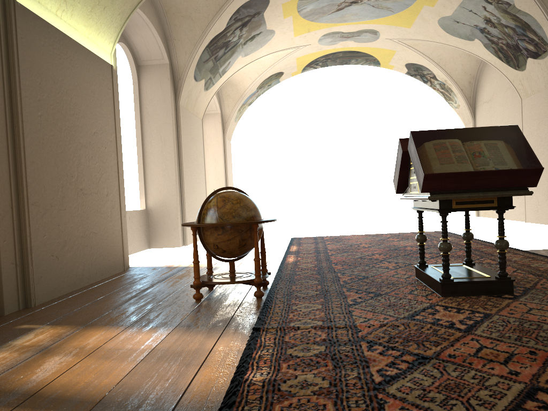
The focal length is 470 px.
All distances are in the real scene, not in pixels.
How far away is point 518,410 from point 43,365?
11.3 ft

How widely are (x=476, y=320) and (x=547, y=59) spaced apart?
12.5 m

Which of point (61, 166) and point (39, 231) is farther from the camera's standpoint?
point (61, 166)

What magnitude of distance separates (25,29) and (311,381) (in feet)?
19.7

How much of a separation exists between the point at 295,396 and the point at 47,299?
4.88 m

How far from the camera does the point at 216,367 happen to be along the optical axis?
140 inches

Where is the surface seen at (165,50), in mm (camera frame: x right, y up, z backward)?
(-3003, 4556, -13147)

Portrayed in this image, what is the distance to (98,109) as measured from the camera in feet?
27.7

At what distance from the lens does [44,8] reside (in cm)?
684

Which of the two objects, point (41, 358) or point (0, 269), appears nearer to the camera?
point (41, 358)

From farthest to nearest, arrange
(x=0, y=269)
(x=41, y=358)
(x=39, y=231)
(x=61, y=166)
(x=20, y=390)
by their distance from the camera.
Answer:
(x=61, y=166) → (x=39, y=231) → (x=0, y=269) → (x=41, y=358) → (x=20, y=390)

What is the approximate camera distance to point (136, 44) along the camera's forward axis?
12.9 metres

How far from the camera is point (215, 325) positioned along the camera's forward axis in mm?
4806

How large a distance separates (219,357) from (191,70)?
1161cm

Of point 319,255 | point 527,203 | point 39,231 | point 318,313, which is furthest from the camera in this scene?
point 527,203

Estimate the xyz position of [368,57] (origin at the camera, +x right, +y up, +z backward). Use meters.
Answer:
(4.26, 7.11, -21.42)

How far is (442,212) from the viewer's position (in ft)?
17.6

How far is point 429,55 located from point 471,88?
2.56 meters

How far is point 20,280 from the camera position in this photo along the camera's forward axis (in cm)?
611

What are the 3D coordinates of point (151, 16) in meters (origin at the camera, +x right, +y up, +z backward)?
(-3.11, 5.03, -12.01)

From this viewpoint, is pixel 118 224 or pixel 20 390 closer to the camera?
pixel 20 390

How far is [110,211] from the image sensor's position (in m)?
8.76

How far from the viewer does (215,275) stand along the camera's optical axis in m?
6.57
